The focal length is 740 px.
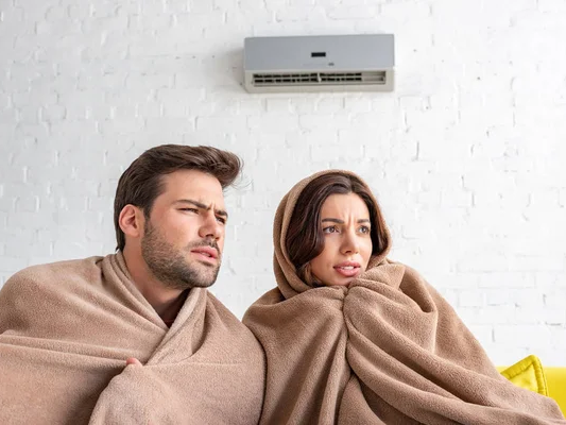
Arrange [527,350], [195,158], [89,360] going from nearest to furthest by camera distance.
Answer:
[89,360] < [195,158] < [527,350]

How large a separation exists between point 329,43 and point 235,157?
1597 millimetres

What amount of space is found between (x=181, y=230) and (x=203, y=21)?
6.86 ft

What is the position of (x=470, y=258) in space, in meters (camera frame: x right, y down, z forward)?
(0.91, 0.22, 3.58)

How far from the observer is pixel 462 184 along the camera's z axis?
3.61 meters

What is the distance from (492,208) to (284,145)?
1.07 metres

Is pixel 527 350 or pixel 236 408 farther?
pixel 527 350

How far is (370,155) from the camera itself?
3.66 metres

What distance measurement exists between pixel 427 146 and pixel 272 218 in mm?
848

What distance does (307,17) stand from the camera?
378 centimetres

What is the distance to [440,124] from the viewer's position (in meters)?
3.66

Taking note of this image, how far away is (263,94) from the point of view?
377cm

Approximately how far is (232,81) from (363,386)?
233cm

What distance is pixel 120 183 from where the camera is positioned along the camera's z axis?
224 centimetres

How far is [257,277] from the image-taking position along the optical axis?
3.67 metres

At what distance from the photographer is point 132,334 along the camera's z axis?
1857mm

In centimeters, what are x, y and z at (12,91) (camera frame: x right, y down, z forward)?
(-143, -64, 392)

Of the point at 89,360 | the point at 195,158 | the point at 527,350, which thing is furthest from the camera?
the point at 527,350

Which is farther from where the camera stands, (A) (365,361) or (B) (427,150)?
(B) (427,150)

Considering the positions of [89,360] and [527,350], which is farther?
[527,350]

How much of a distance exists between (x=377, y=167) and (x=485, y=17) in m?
0.94

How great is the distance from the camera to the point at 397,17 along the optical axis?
374cm

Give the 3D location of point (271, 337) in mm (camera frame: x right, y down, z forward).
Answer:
(-32, 338, 1999)
